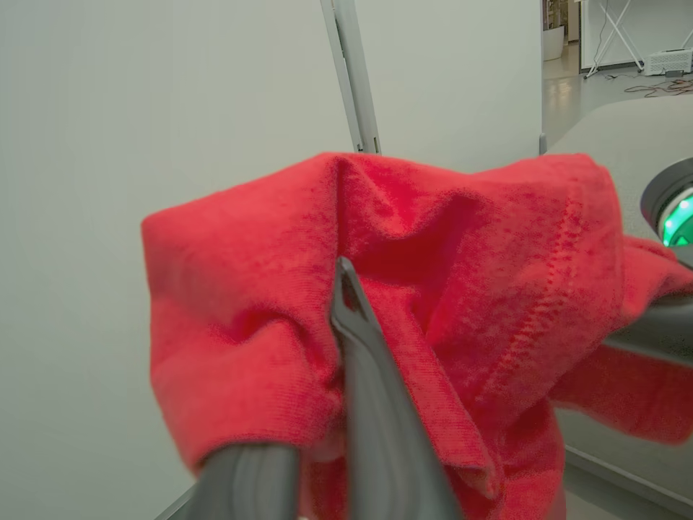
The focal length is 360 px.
Which sits further from the lens, the spot at pixel (379, 71) or the spot at pixel (39, 97)? The spot at pixel (379, 71).
Depth estimate for the spot at pixel (73, 400), please. Report lengths in cm. Roughly is fine. About 44cm.
Along the viewing direction, how far away is the spot at pixel (668, 29) in cm? Roughly is fine. About 279cm.
